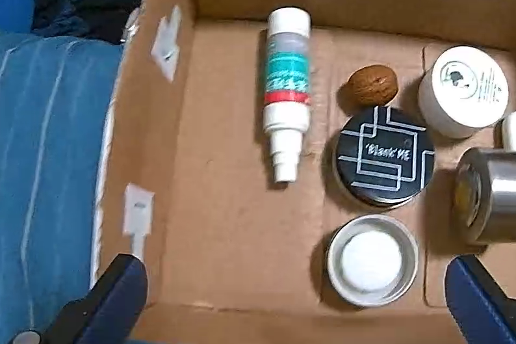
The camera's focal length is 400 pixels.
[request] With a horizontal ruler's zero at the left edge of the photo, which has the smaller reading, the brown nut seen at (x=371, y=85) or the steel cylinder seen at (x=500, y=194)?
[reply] the brown nut
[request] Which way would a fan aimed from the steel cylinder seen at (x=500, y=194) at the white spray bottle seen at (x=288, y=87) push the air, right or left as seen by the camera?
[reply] left
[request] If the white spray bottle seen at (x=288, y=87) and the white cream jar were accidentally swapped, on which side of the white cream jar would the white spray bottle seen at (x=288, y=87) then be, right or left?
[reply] right
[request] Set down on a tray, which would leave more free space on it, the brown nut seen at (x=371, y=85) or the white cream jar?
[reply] the brown nut
